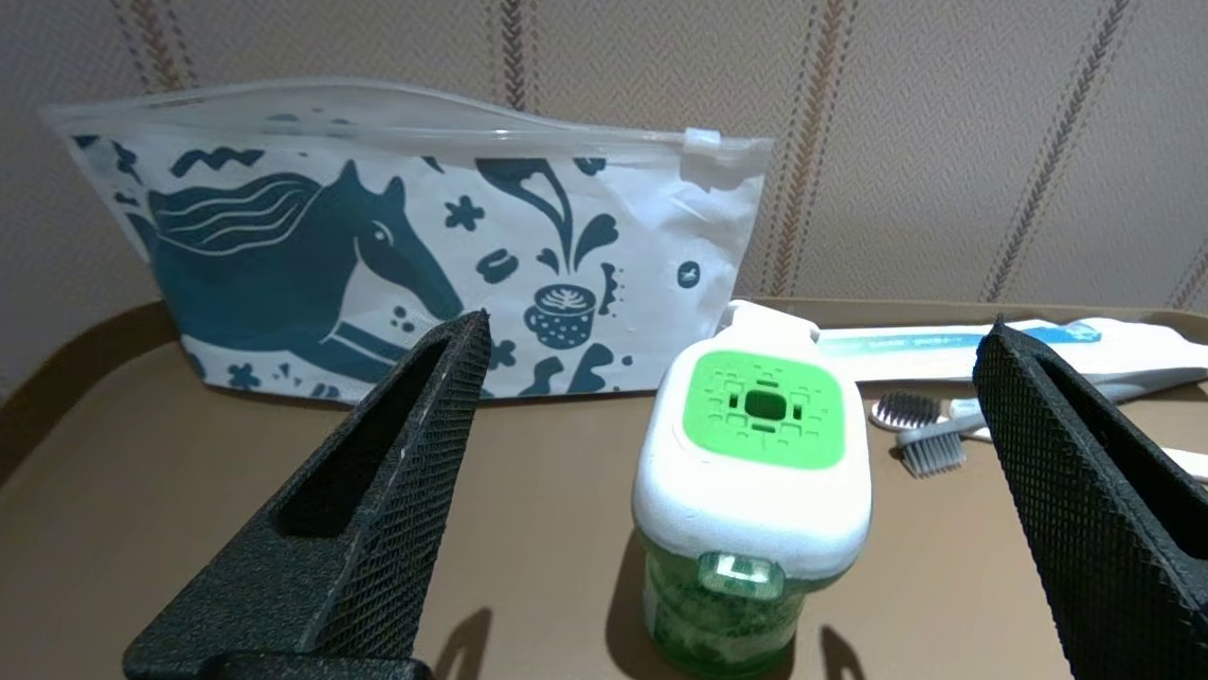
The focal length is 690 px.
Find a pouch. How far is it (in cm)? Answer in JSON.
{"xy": [414, 246], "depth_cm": 23.2}
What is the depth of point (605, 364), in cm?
26.9
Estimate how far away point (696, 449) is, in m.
0.146
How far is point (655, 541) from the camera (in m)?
0.148
